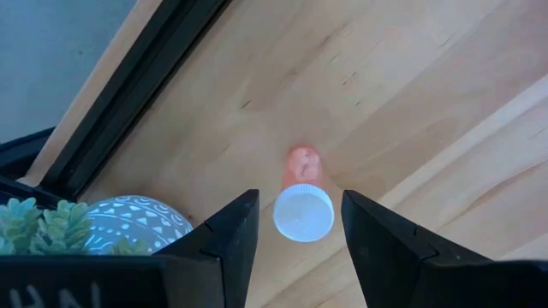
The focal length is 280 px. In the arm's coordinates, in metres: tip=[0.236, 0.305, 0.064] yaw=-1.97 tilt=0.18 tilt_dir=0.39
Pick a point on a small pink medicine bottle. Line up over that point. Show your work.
Small pink medicine bottle: at (303, 215)
Where the gripper would land: (302, 200)
Error right in the image ≈ 0.001 m
Error up in the image ≈ -0.007 m
Image right, in the arm's axes = (cos(yaw), sin(yaw)) = (cos(-1.97), sin(-1.97)) = (-0.389, -0.921)
Image up, in the arm's axes = (-sin(yaw), cos(yaw)) = (0.921, -0.389)
Move = error right × image right + error up × image up = 0.001 × (-0.389, -0.921) + (-0.007) × (0.921, -0.389) = (-0.007, 0.002) m
New position = tip + move = (0.236, 0.305) + (-0.007, 0.002) = (0.229, 0.307) m
Length of the move = √((-0.007)² + 0.002²) = 0.007 m
Lined up before the move (within 0.02 m)? 0.007 < 0.02, so yes
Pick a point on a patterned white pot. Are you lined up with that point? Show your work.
Patterned white pot: at (134, 217)
Where the gripper would land: (302, 200)
Error right in the image ≈ -0.094 m
Error up in the image ≈ -0.024 m
Image right, in the arm's axes = (cos(yaw), sin(yaw)) = (cos(-1.97), sin(-1.97)) = (-0.389, -0.921)
Image up, in the arm's axes = (-sin(yaw), cos(yaw)) = (0.921, -0.389)
Move = error right × image right + error up × image up = -0.094 × (-0.389, -0.921) + (-0.024) × (0.921, -0.389) = (0.014, 0.096) m
New position = tip + move = (0.236, 0.305) + (0.014, 0.096) = (0.250, 0.401) m
Length of the move = √(0.014² + 0.096²) = 0.097 m
Lined up (within 0.02 m)? 0.097 ≥ 0.02, so no
